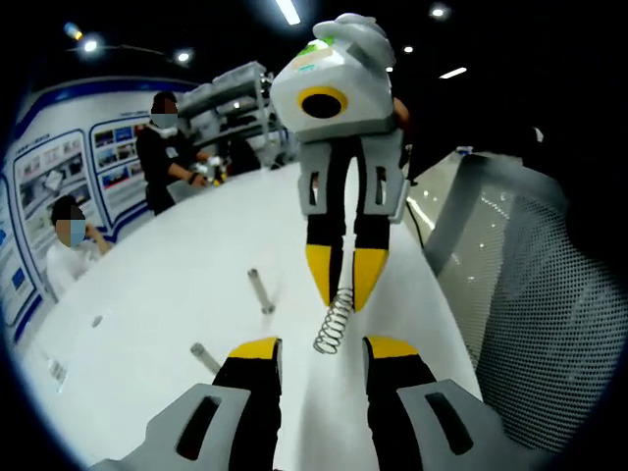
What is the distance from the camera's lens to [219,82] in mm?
1670

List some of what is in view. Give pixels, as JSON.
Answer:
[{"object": "mesh chair", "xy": [530, 294]}, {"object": "small steel spring", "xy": [334, 322]}]

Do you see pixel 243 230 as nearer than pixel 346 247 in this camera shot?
No

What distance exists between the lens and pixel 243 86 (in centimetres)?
176.6

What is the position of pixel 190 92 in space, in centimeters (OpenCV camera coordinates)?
(-159.7, -185.5, 173.0)

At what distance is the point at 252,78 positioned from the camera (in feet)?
5.369

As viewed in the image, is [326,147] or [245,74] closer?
[326,147]

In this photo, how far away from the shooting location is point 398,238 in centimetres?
33.1

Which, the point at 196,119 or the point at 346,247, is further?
the point at 196,119

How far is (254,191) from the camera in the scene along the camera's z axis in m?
0.839

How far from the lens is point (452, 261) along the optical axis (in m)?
0.242

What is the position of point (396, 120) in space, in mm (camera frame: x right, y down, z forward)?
(57, -88, 125)

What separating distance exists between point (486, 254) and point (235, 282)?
13.69 inches

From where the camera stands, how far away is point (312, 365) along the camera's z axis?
6.42 inches

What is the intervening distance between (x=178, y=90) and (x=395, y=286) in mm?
3423

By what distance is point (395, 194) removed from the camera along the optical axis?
12.6 cm

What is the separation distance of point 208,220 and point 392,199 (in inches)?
24.81

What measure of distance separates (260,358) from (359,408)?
0.339 feet
